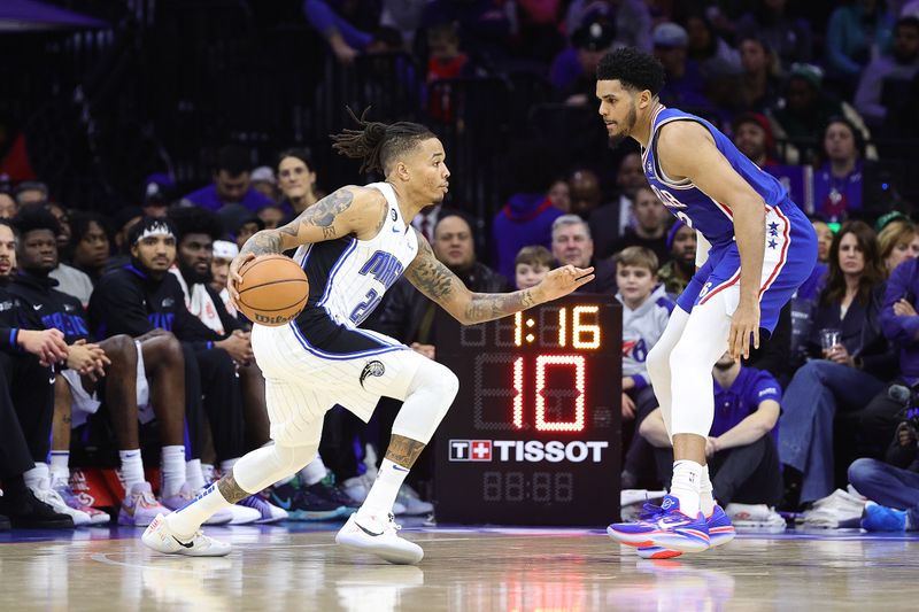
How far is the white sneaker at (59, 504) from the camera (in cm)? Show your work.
Edge pixels: (34, 479), (87, 525)
Actual span across the line of sight ~ 39.8 cm
Span in the image = sqrt((87 - 34)**2 + (525 - 479)**2) = 70 px
Focal length ~ 2460 px
Distance from the camera = focal length * actual span / span in the image = 2460 * 39.8 / 70 = 1398.7 cm
